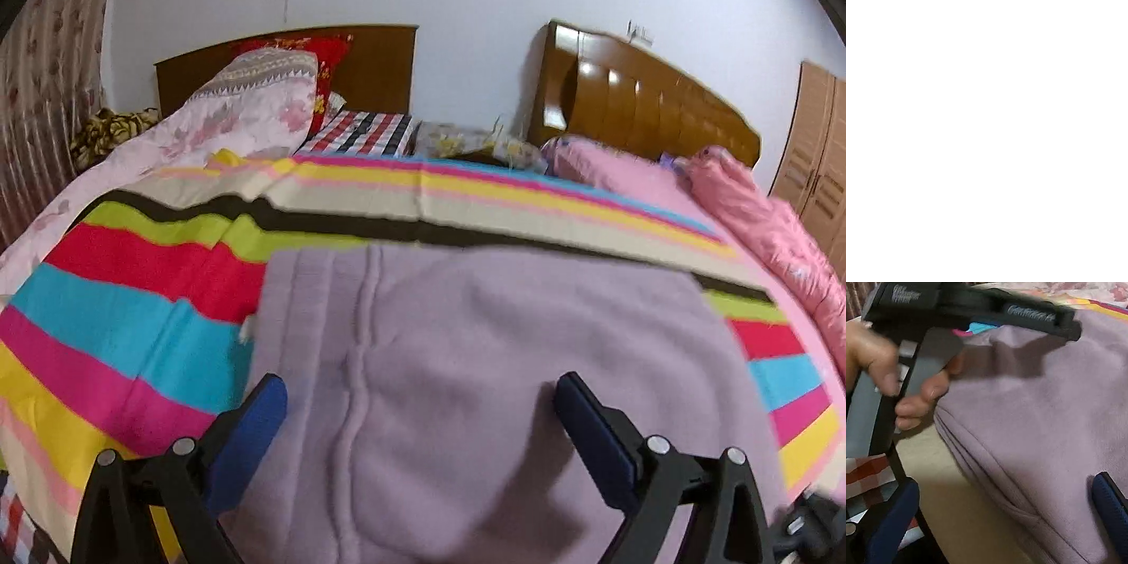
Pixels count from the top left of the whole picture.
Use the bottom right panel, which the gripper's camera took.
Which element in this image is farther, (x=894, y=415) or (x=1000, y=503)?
(x=894, y=415)

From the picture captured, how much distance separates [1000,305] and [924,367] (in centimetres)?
6.5

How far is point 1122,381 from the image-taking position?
0.554 ft

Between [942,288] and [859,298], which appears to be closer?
[942,288]

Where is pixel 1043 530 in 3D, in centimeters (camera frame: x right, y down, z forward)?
(2.7, 5.3, 10.8)

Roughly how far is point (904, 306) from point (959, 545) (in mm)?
130

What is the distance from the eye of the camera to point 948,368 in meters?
0.17

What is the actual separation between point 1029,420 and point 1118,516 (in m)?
0.09

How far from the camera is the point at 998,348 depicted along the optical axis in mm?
217

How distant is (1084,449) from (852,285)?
2053 mm

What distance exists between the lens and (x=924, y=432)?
197 mm

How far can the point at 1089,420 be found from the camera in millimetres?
153

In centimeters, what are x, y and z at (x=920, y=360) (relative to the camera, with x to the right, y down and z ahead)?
(-4.5, -4.1, 15.3)

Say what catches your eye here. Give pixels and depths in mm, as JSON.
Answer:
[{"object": "pants", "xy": [1120, 412], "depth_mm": 151}]

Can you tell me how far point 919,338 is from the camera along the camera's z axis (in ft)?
0.48

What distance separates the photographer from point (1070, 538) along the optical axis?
0.323 ft

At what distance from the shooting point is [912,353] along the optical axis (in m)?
0.15

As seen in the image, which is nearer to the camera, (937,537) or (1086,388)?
(937,537)
